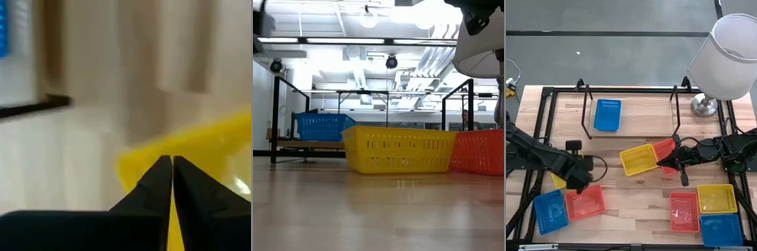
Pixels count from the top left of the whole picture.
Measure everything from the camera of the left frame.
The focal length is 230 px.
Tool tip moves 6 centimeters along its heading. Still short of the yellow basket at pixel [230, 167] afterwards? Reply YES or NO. YES
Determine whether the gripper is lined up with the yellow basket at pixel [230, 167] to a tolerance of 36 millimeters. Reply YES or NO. NO
